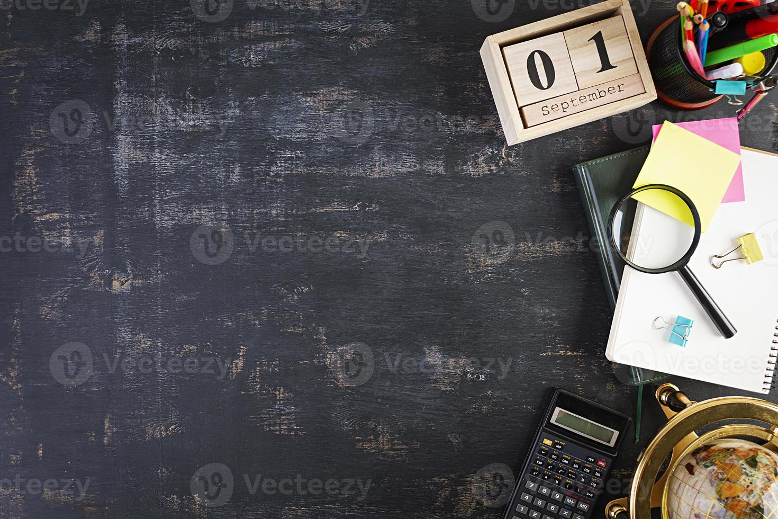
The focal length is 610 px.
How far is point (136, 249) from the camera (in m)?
0.59
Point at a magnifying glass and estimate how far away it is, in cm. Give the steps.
Pixel: (662, 241)
Opposite edges: (626, 195), (733, 334)
Size in pixels = √((733 - 626)² + (334 - 195)²) = 175 px
Real size ≈ 16.0 cm
Depth = focal length · real size / size in pixels = 610 · 16.0 / 175 = 55.8 cm
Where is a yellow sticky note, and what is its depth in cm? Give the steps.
Pixel: (687, 173)
Opposite edges: (650, 152), (723, 195)
Size in pixels = √((723 - 650)² + (195 - 152)²) = 85 px
Real size ≈ 7.7 cm
Depth = focal length · real size / size in pixels = 610 · 7.7 / 85 = 55.3 cm
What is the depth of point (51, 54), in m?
0.59
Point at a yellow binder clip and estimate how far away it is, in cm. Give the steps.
Pixel: (745, 249)
Opposite edges: (710, 264), (758, 245)
Size in pixels = √((758 - 710)² + (264 - 245)²) = 52 px
Real size ≈ 4.6 cm
Depth = focal length · real size / size in pixels = 610 · 4.6 / 52 = 54.0 cm
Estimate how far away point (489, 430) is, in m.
0.59
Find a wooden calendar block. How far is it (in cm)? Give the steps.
Pixel: (582, 100)
Opposite edges: (522, 117), (642, 82)
Size in pixels = √((642 - 522)² + (117 - 82)²) = 125 px
Real size ≈ 11.1 cm
Depth = focal length · real size / size in pixels = 610 · 11.1 / 125 = 54.2 cm
